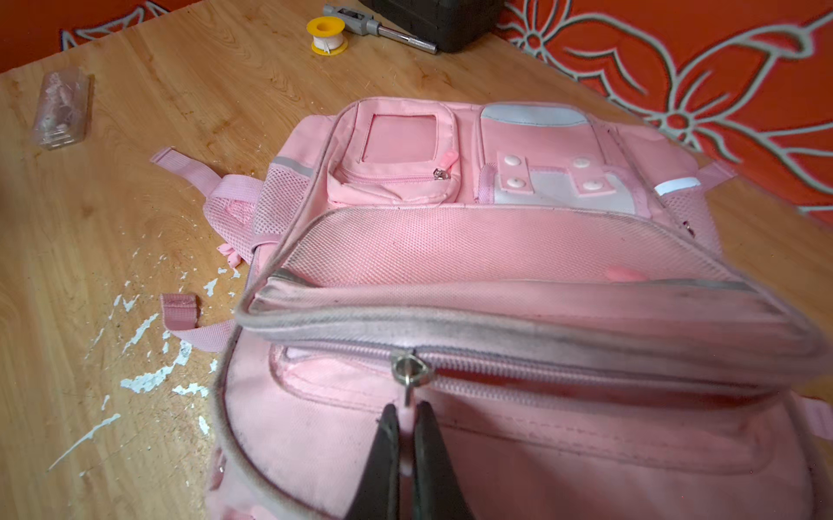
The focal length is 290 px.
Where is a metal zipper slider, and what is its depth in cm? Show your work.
Location: (412, 372)
Opposite edges: (397, 381), (430, 367)
Span in pixels = sqrt((430 - 397)^2 + (381 - 367)^2) = 36 px
True span ≈ 1.2 cm
Distance = focal length * true span / span in pixels = 290 * 1.2 / 36 = 9.7 cm
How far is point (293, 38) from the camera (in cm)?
47.6
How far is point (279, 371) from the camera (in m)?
0.122
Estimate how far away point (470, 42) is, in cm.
45.9
